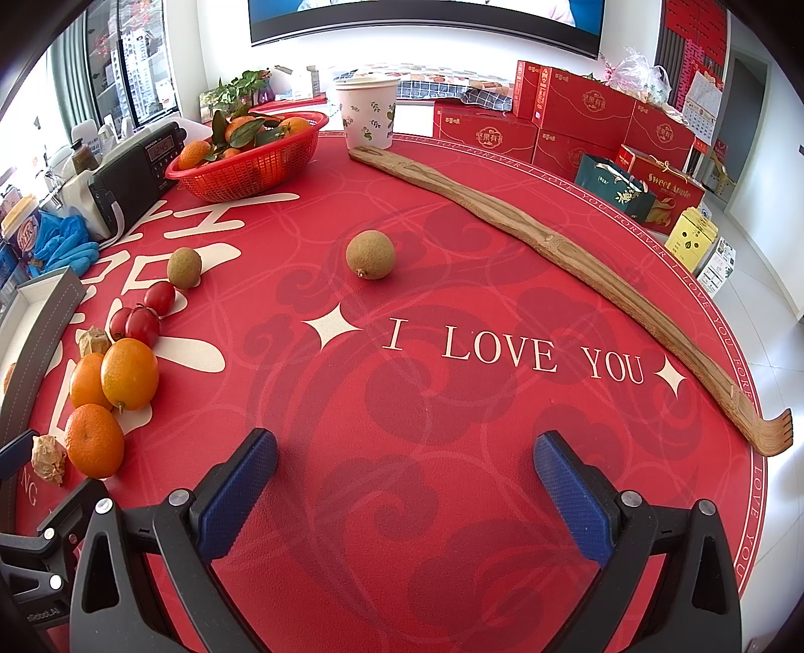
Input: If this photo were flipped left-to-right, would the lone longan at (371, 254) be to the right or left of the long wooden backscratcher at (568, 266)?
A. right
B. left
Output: A
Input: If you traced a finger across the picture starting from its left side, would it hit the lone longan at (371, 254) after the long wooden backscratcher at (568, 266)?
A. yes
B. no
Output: B
